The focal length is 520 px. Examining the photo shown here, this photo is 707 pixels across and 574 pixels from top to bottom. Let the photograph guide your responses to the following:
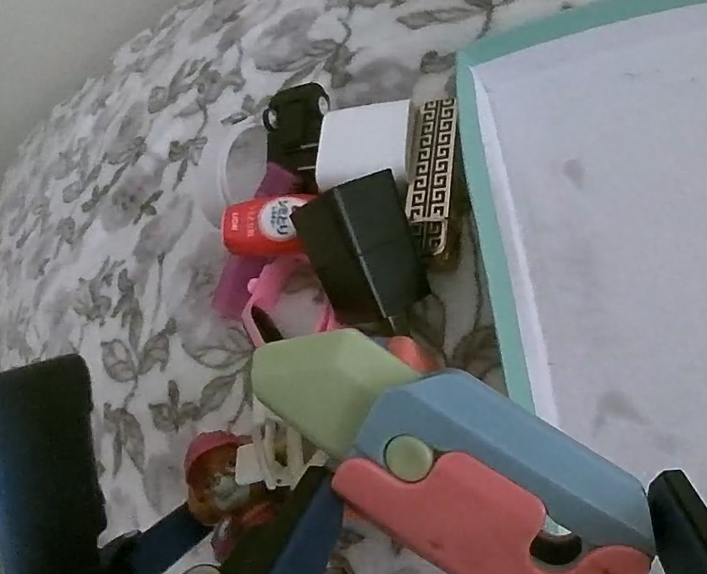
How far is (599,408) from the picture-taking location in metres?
0.153

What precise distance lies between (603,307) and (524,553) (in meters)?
0.102

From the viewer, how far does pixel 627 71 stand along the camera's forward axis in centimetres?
18.6

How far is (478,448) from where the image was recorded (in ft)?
0.312

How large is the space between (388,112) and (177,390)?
181 mm

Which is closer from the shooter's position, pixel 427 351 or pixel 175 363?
pixel 427 351

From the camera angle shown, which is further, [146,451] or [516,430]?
[146,451]

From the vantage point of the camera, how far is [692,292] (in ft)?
0.481

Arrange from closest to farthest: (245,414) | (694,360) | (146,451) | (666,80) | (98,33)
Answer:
(694,360) → (666,80) → (245,414) → (146,451) → (98,33)

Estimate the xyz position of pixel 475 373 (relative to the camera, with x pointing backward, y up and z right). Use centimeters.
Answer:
(-18.4, -3.2, 4.4)

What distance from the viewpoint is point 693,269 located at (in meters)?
0.149

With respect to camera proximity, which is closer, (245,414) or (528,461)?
(528,461)

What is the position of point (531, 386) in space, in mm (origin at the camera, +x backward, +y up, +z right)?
(-156, -31, 55)

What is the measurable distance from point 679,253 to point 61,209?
540 mm

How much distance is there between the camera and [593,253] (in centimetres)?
17.1

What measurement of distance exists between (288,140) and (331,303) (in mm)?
91

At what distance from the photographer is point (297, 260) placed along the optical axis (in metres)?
0.246

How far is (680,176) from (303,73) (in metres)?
0.230

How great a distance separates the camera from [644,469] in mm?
138

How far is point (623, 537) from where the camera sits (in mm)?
82

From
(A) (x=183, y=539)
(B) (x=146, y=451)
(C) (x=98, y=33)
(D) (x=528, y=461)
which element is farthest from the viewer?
(C) (x=98, y=33)

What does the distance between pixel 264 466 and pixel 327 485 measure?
0.088m

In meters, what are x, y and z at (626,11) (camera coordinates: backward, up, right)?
(-0.175, 0.120, 0.105)
